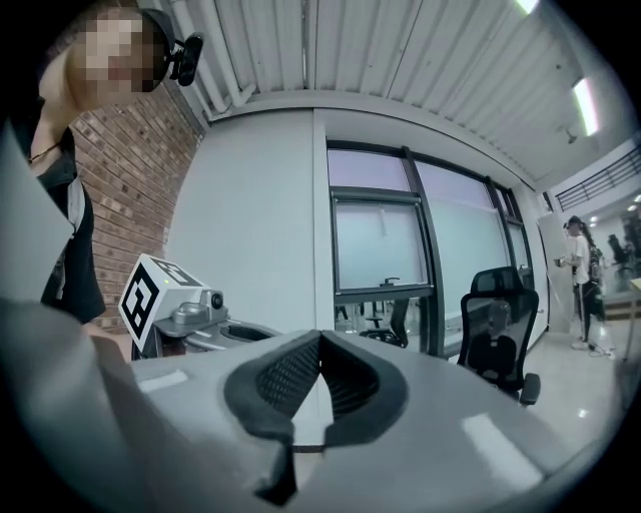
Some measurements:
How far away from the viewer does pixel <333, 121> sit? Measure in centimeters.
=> 118.0 cm
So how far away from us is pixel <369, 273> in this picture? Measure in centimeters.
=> 113.9 cm
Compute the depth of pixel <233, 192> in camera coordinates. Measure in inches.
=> 34.1 in
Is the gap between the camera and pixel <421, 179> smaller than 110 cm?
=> No
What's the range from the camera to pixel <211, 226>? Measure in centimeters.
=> 81.2 cm
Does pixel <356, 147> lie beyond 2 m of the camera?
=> No
